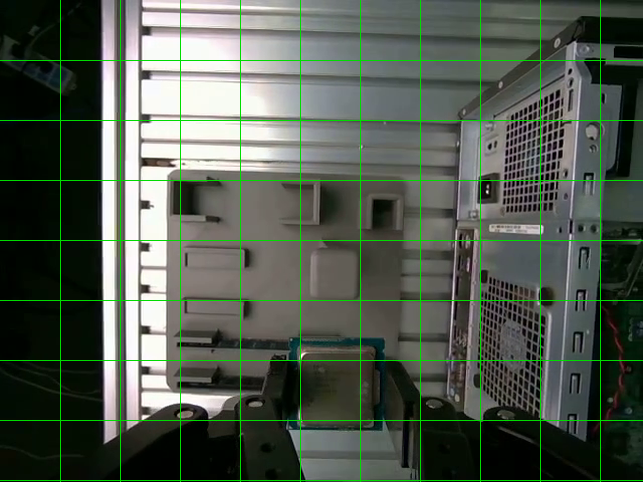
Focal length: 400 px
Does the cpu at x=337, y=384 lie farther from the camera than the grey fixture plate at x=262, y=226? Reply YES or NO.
NO.
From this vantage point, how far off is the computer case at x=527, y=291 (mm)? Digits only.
241
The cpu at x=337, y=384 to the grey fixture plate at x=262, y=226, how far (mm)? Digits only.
233
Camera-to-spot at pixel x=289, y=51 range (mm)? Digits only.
364
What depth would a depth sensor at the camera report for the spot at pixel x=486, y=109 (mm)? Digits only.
324
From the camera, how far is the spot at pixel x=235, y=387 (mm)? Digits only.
361
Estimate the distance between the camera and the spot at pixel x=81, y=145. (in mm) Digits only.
1190
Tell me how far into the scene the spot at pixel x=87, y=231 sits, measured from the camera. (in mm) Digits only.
1209
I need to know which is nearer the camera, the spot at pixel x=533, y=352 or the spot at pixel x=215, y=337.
spot at pixel x=533, y=352
